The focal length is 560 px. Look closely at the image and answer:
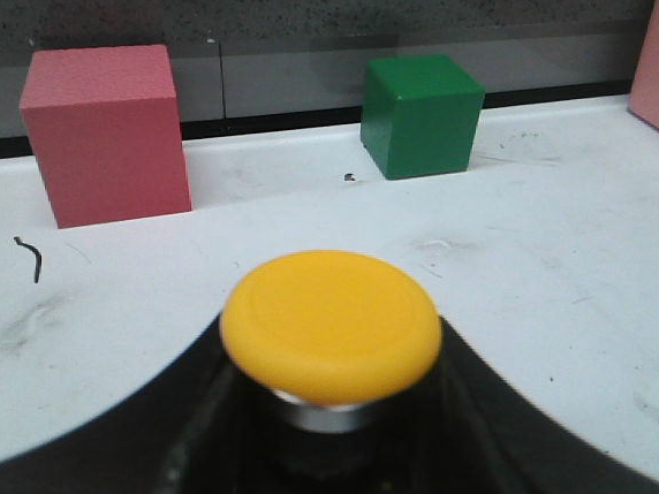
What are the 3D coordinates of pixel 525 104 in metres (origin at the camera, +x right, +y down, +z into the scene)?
(0.135, -0.099, 0.385)

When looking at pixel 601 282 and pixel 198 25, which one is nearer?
pixel 601 282

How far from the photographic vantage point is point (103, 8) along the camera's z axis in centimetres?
26.9

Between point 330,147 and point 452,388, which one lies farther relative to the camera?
point 330,147

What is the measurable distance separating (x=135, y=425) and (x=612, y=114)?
382mm

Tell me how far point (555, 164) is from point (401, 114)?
0.104 m

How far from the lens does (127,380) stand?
0.633 ft

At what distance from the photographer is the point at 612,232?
10.72 inches

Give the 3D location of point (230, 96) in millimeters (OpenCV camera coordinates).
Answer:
(-57, -87, 323)

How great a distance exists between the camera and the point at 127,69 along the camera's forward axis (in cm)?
25.1

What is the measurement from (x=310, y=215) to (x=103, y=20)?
13.7 cm

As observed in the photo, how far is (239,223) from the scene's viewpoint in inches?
10.44

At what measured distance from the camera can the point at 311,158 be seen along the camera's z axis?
0.314 meters

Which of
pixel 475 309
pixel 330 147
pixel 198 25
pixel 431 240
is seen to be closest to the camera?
pixel 475 309

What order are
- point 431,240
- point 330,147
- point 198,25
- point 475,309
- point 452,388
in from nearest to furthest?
point 452,388 < point 475,309 < point 431,240 < point 198,25 < point 330,147

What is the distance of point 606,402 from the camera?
0.633 feet

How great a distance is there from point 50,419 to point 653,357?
0.682ft

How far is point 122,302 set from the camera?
8.73 inches

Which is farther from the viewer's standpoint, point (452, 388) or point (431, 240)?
point (431, 240)

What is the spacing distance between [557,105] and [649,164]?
0.080 m

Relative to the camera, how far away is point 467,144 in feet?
0.977

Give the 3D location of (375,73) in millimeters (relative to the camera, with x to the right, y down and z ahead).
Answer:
(24, -92, 296)

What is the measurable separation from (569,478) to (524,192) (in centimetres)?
25.0
